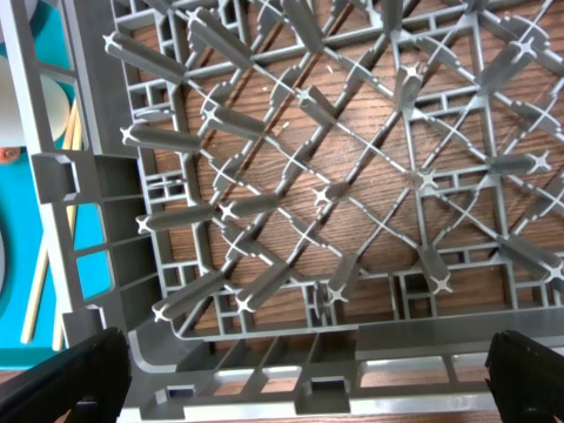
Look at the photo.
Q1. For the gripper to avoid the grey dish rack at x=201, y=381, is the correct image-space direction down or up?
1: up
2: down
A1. 1

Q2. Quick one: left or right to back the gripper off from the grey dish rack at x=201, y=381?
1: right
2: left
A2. 1

